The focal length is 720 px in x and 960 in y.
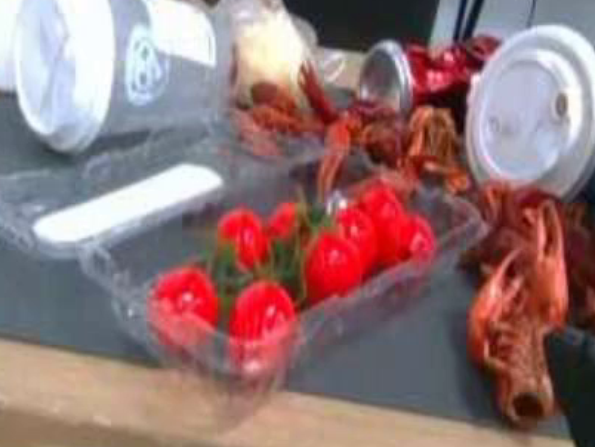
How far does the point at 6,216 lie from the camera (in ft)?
1.060

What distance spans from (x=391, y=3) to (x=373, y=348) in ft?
1.584

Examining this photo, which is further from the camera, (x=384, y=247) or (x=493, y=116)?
(x=493, y=116)

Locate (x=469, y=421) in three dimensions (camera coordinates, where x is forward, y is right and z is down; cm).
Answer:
(29.3, 6.7, 5.9)

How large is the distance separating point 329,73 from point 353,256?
1.144 ft

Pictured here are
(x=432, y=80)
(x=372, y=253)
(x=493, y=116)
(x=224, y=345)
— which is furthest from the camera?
(x=432, y=80)

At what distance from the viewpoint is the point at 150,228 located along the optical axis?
1.080ft

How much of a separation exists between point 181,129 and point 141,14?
6.4cm

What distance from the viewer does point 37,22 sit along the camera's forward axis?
0.409 meters

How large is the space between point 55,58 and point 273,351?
0.725 ft

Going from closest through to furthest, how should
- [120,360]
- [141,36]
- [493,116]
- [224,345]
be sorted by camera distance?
1. [224,345]
2. [120,360]
3. [141,36]
4. [493,116]

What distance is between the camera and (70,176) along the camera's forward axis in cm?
39.2

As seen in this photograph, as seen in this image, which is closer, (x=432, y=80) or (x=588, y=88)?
(x=588, y=88)

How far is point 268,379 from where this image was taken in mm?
259

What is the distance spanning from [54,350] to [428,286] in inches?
6.95

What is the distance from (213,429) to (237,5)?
0.327 metres

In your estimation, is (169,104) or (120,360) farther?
(169,104)

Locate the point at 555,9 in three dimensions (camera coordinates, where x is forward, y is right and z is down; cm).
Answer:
(300.9, 97.5, -60.2)

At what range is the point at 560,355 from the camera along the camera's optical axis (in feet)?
0.393

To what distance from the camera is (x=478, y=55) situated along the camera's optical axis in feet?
1.907

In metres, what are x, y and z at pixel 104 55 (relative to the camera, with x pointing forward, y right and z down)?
(0.391, -0.105, -0.069)

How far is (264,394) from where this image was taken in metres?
0.265

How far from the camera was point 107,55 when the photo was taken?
39.2cm
